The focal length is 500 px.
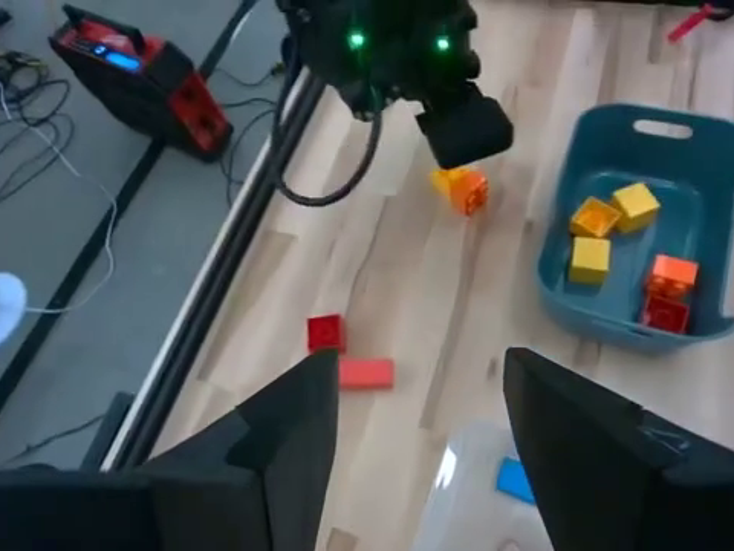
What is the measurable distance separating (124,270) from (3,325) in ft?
1.399

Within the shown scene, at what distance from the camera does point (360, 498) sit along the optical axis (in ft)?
1.336

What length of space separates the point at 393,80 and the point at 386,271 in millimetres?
186

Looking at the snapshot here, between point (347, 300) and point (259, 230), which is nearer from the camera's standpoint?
point (347, 300)

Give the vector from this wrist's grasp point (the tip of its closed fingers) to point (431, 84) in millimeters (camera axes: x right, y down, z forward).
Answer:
(37, -165, 267)

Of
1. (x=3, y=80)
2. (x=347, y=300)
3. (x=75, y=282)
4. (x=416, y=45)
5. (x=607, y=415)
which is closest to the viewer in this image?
(x=607, y=415)

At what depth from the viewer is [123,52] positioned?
4.929 ft

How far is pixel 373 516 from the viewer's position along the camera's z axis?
0.399 m

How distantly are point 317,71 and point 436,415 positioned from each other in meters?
0.289

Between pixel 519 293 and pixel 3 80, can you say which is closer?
pixel 519 293

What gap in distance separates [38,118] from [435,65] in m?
2.284

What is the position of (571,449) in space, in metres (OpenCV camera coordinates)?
(0.032, 0.027, 0.075)

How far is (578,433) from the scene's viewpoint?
0.239 ft

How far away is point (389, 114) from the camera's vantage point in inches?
22.97

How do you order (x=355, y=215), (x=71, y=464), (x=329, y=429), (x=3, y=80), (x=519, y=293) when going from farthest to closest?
(x=3, y=80)
(x=71, y=464)
(x=355, y=215)
(x=519, y=293)
(x=329, y=429)

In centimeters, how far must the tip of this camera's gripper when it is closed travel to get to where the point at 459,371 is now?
34.1

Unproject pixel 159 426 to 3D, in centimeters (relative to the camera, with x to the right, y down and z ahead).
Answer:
(-19.5, 14.2, 46.7)

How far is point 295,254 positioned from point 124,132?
5.730 ft

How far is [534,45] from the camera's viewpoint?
0.588m

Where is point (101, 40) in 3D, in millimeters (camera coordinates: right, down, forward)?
(-820, -726, 1546)

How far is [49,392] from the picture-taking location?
151.1 centimetres

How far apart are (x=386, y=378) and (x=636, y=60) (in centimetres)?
45.4

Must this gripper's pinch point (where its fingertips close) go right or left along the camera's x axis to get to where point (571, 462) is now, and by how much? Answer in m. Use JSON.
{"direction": "right", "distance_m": 0.019}

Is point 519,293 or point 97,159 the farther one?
point 97,159

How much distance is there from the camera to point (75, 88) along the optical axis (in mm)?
2130

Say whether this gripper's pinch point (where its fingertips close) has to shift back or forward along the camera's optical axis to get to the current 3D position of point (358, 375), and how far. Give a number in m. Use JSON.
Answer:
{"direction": "forward", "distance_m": 0.329}

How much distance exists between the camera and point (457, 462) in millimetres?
404
